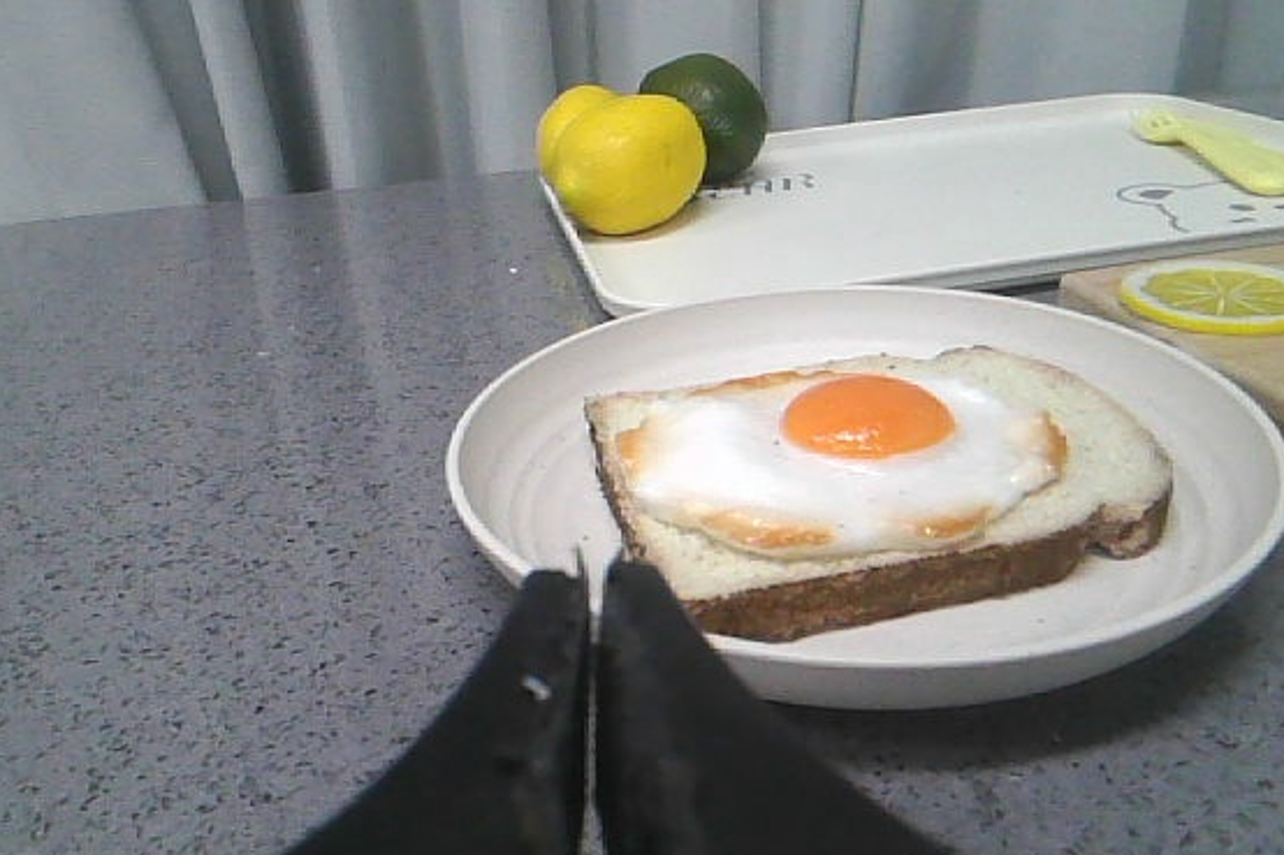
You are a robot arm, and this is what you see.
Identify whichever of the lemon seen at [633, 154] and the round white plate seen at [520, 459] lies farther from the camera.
the lemon
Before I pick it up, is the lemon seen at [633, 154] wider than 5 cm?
yes
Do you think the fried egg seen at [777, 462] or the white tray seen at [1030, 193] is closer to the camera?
the fried egg
